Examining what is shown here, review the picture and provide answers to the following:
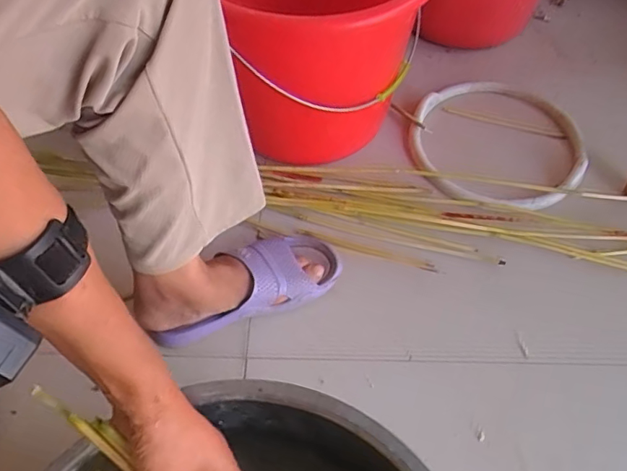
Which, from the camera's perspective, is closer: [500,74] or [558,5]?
[500,74]

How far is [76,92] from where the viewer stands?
0.328 meters

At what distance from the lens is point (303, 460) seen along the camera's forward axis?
494 millimetres

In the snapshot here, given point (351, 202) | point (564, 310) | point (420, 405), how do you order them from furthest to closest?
point (351, 202) → point (564, 310) → point (420, 405)

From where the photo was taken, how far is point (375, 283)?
66.5 cm

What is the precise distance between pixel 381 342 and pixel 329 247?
0.138 meters

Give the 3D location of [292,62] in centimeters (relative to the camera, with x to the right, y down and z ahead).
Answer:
(-2.4, -20.1, 59.5)

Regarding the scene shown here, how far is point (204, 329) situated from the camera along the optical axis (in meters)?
0.616

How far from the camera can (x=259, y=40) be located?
1.870 feet

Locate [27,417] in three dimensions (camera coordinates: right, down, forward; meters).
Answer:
(-0.321, 0.205, 0.577)

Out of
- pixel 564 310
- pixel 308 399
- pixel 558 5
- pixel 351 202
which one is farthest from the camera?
pixel 558 5

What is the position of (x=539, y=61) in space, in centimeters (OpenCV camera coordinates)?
(41.1, -31.7, 93.2)

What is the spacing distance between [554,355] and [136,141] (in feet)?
1.721

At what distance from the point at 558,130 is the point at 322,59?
0.450 m

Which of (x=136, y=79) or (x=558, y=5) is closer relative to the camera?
(x=136, y=79)

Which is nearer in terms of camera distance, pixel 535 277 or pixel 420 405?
pixel 420 405

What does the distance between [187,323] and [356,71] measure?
0.358 meters

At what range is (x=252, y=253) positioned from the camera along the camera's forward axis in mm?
635

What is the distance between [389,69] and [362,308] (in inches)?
11.95

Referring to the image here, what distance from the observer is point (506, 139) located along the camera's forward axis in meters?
0.830

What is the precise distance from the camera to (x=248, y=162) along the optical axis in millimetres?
501

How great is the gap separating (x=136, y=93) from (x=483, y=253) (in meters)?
0.502

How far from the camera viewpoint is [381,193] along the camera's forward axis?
0.734 meters
